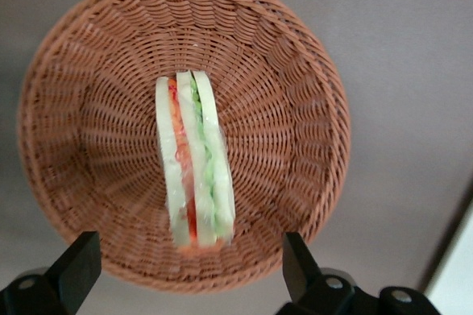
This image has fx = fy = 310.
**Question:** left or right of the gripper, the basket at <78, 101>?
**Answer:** Left, no doubt.

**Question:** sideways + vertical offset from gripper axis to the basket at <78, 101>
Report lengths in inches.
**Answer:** You'd move 4.9 in left and 2.5 in up.

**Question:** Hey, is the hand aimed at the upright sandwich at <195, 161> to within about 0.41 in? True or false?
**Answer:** False

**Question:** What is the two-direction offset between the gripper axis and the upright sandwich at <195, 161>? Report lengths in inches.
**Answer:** Go 0.2 in left and 0.8 in up.

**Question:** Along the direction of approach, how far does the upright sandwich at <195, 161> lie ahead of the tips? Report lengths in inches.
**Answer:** Around 3.1 in forward.

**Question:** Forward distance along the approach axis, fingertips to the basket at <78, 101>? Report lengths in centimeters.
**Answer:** Looks like 15.8 cm.

